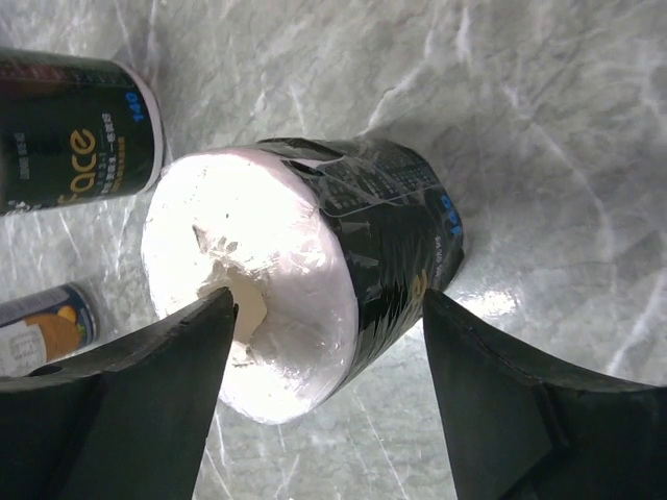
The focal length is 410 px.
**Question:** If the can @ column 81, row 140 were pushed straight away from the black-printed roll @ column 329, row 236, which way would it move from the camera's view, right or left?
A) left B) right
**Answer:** A

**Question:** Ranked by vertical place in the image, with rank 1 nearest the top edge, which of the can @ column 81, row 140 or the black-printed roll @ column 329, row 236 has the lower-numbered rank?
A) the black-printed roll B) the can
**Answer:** B

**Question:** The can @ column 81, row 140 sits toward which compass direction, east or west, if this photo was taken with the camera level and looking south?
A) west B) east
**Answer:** B

